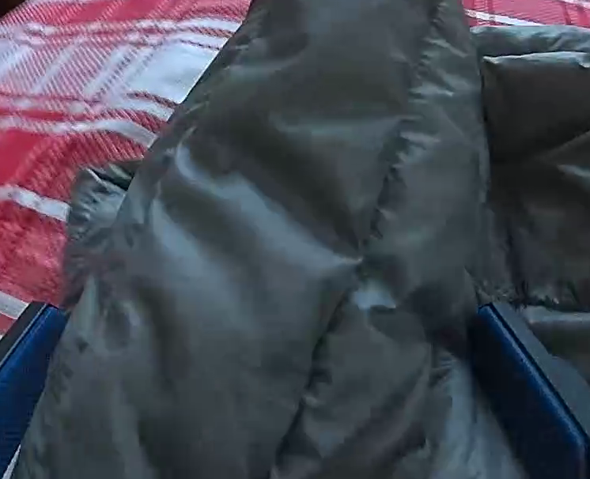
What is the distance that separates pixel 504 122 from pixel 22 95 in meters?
0.212

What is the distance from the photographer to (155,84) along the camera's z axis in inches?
7.85

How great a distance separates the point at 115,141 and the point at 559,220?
0.159 metres

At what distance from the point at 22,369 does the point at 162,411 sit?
0.035 m

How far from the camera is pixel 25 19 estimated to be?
0.260 m

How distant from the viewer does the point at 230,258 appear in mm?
84

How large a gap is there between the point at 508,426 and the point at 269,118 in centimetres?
7.8

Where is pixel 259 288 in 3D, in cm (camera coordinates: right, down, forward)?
(-0.6, 0.8, 8.2)

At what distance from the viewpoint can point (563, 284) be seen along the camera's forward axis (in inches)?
4.55

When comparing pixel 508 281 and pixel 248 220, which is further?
pixel 508 281

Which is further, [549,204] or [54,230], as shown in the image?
[54,230]

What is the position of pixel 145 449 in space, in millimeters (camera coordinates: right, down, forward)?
(-23, 35, 73)

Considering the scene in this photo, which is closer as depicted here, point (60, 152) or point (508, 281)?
point (508, 281)

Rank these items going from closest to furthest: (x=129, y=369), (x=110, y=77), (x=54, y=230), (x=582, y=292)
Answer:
(x=129, y=369) → (x=582, y=292) → (x=54, y=230) → (x=110, y=77)

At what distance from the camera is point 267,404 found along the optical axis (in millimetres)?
78

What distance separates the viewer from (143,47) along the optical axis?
0.219m

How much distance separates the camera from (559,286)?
116 millimetres

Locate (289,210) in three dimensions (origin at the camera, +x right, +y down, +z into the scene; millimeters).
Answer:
(-1, -5, 88)

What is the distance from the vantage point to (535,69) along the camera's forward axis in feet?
0.401

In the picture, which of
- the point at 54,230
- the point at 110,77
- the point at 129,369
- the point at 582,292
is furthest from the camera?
the point at 110,77

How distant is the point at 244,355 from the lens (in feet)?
0.256

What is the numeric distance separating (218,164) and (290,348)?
3.7 centimetres

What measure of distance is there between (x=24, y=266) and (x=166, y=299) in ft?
0.319
